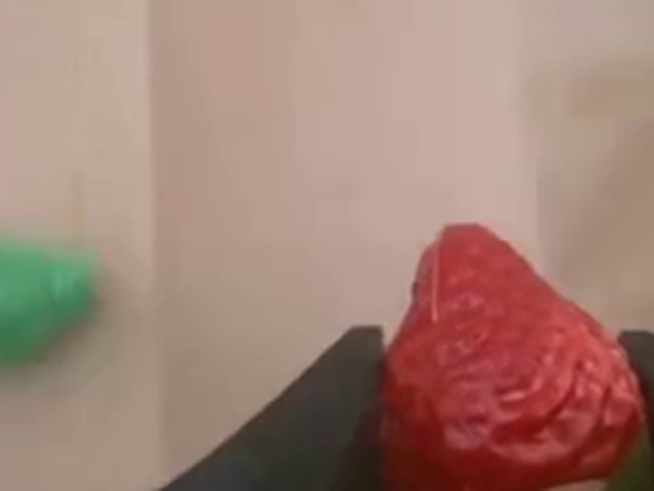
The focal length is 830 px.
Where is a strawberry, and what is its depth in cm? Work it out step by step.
Location: (507, 382)
Edges: (383, 377), (628, 363)
Apparent size = sqrt((628 - 383)**2 + (377 - 363)**2) = 245 px
Physical size ~ 2.7 cm
Depth = focal length * physical size / apparent size = 830 * 2.7 / 245 = 9.1 cm
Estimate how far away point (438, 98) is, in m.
0.210
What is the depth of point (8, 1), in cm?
21.1
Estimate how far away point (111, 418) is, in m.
0.192
